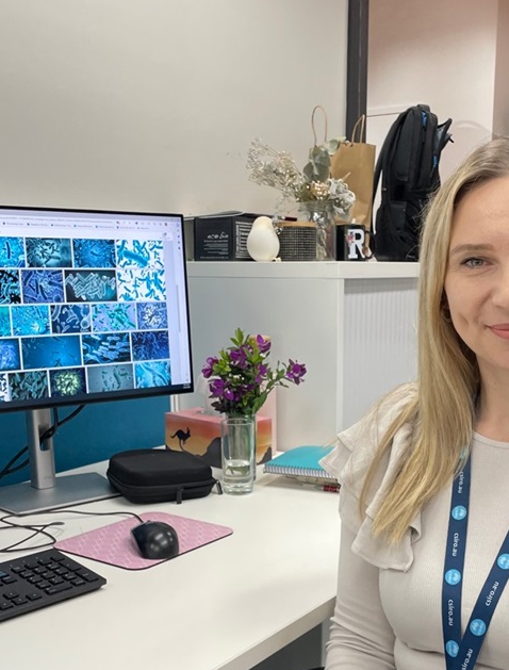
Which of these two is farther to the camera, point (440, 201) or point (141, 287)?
point (141, 287)

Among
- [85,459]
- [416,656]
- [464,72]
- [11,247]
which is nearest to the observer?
[416,656]

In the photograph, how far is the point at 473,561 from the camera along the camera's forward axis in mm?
975

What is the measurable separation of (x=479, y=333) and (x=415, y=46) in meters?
3.01

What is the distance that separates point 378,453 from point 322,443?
800 mm

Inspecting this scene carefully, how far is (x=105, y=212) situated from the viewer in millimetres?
1685

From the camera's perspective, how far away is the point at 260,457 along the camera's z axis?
6.14 ft

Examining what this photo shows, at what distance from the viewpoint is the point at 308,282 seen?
1.91 metres

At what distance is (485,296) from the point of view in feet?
3.30

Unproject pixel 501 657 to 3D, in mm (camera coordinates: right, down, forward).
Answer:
(288, 377, 927)

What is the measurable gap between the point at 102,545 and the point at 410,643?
57cm

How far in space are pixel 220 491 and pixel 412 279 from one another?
831 mm

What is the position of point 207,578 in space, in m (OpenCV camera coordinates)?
(-0.07, 0.37, 1.24)

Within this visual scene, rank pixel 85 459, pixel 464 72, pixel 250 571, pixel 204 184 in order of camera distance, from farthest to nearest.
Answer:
pixel 464 72
pixel 204 184
pixel 85 459
pixel 250 571

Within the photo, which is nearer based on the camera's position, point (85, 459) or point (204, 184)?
point (85, 459)

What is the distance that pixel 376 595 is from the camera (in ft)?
3.59

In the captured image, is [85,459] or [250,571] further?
[85,459]

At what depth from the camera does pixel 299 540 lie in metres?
1.40

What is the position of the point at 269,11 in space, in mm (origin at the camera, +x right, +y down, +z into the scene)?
(48, -956, 2524)

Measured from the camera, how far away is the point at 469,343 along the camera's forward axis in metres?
1.05

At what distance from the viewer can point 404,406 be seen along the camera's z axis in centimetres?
116

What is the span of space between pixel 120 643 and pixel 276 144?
183cm

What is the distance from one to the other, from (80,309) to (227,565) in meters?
0.63
